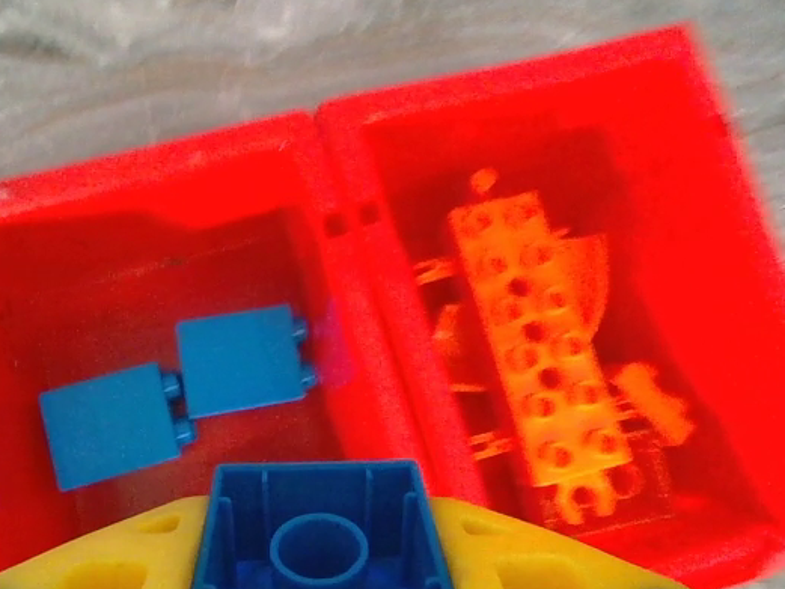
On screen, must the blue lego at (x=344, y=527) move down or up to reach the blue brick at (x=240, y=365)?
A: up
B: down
A
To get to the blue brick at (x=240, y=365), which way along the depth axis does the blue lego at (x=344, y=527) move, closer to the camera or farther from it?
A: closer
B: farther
B
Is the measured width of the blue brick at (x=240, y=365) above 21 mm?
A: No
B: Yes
B
